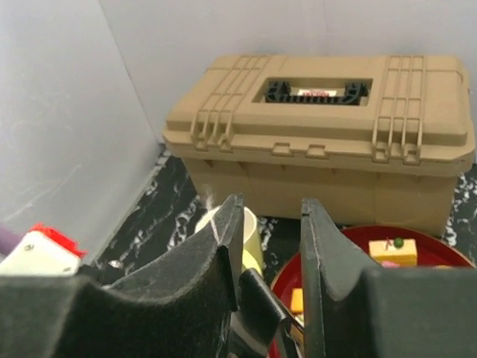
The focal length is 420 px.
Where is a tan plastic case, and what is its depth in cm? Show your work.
Pixel: (375, 155)
Endpoints: (169, 114), (473, 149)
Apparent size = sqrt((473 - 169)^2 + (149 - 114)^2) = 306 px
Physical size ≈ 42.1 cm
Distance = focal length * physical size / apparent size = 420 * 42.1 / 306 = 57.8 cm
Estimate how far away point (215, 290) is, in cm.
8.8
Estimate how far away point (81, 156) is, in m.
0.723
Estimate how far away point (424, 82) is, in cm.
59.1
